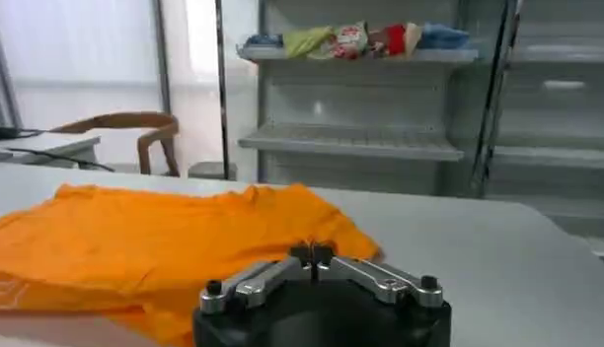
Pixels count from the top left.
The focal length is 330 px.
1. Which is nearest the camera out of the wooden chair at x=133, y=120 and the T-shirt at x=161, y=242?
T-shirt
2. Which is nearest the camera out of the point at x=255, y=171 and the point at x=514, y=218?
point at x=514, y=218
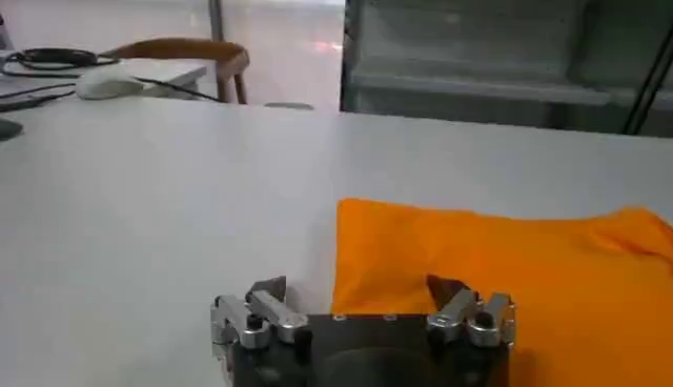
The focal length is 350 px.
3. Which is nearest the camera out of the flat orange sheet at x=504, y=273 and the point at x=252, y=58?
flat orange sheet at x=504, y=273
4. Which is nearest the camera out of the point at x=466, y=216 and the point at x=534, y=54?
point at x=466, y=216
